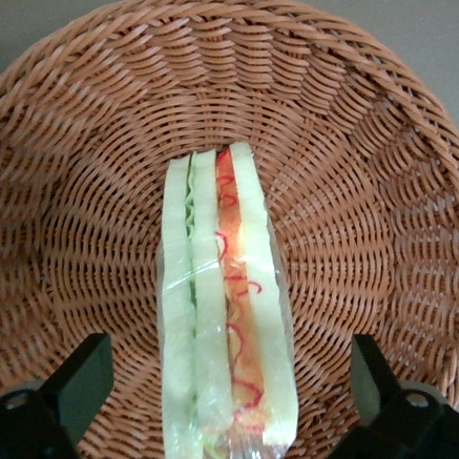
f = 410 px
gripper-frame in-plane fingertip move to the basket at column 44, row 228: left by 12.1 cm, up by 2.9 cm
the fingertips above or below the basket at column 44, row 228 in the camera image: below
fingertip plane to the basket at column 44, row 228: 8.9 cm
